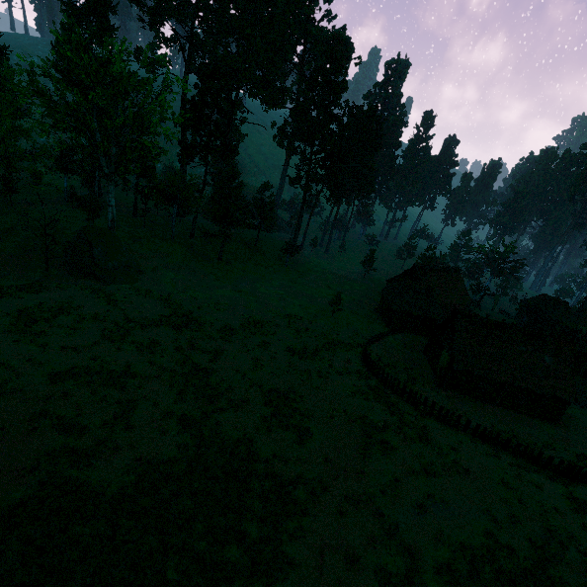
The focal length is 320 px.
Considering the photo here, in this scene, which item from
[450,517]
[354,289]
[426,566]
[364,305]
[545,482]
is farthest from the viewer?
[354,289]

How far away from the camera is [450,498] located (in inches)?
685

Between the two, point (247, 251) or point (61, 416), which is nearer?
point (61, 416)

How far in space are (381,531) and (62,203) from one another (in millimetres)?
62469

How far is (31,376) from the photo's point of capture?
63.7ft

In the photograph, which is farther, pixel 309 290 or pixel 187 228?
pixel 187 228

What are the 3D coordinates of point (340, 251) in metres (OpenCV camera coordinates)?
(10.88, -9.66, 73.59)

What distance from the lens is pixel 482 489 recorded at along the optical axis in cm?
1826

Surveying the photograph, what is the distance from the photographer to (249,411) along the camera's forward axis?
21.7 m

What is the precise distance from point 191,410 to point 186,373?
3976mm

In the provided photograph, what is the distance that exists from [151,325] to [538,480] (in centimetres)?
3085

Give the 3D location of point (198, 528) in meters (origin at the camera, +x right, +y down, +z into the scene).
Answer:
(-4.25, 10.47, 13.84)

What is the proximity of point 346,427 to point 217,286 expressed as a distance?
27556 mm

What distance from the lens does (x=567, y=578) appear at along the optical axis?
15.0 m

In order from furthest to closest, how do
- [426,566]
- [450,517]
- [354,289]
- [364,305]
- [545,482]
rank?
[354,289] → [364,305] → [545,482] → [450,517] → [426,566]

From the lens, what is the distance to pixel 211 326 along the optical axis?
31.8 meters

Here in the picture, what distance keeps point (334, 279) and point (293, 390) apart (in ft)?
116

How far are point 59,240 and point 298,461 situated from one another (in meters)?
39.0

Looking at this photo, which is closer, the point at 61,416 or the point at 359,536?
the point at 359,536

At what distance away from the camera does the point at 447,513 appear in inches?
654

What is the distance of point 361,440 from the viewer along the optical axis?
796 inches

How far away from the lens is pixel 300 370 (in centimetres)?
2824

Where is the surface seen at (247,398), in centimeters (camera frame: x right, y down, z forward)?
(-333, 764, 2273)
